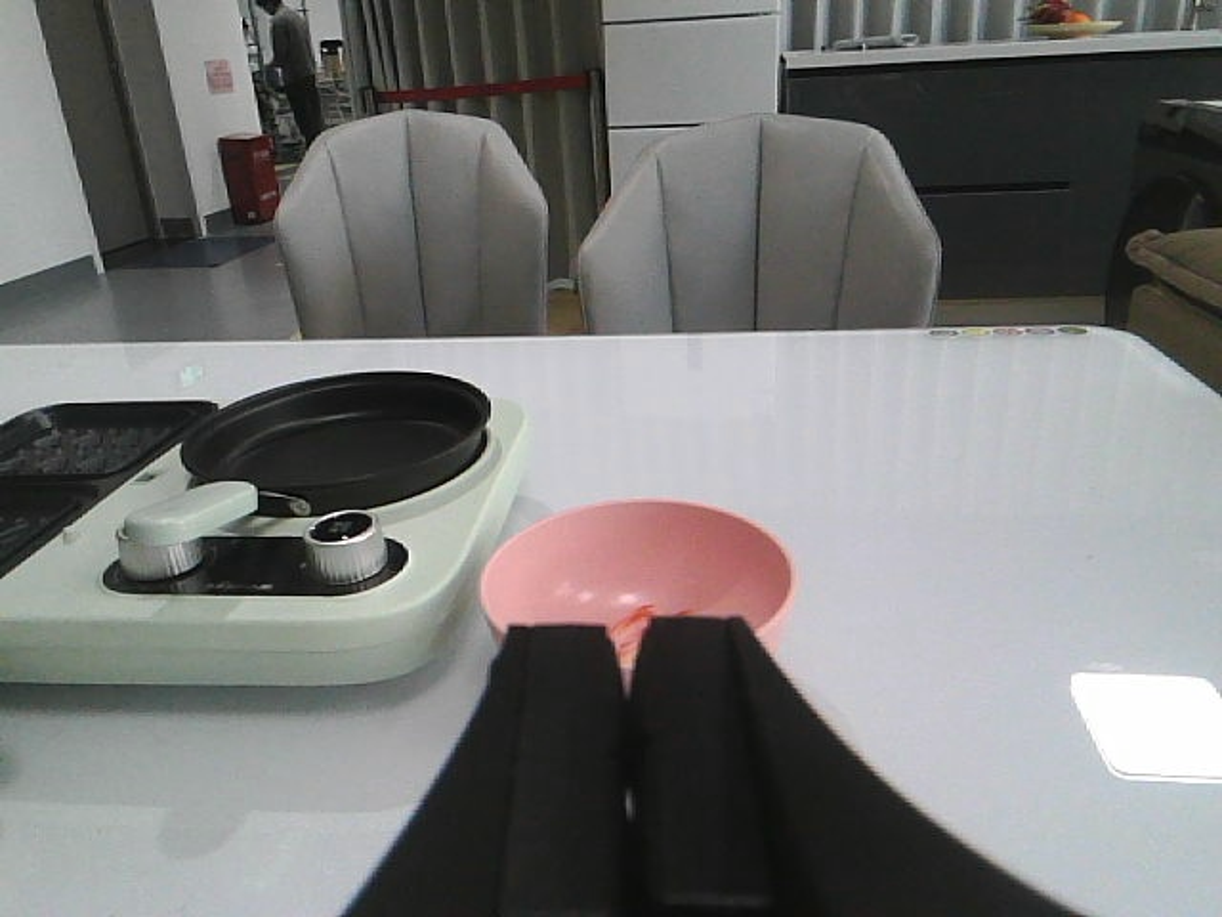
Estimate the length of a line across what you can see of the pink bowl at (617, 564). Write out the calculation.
Real size ≈ 13.2 cm
Edges: (484, 604), (789, 560)
Size in pixels = sqrt((789 - 484)^2 + (604 - 560)^2) = 308 px
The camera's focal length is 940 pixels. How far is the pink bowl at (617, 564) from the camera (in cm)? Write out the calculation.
Distance from the camera = focal length * real size / size in pixels = 940 * 13.2 / 308 = 40.3 cm
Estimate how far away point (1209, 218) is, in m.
1.73
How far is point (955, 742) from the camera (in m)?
0.38
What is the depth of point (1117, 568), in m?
0.49
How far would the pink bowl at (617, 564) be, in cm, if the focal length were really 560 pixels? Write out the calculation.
Distance from the camera = focal length * real size / size in pixels = 560 * 13.2 / 308 = 24.0 cm
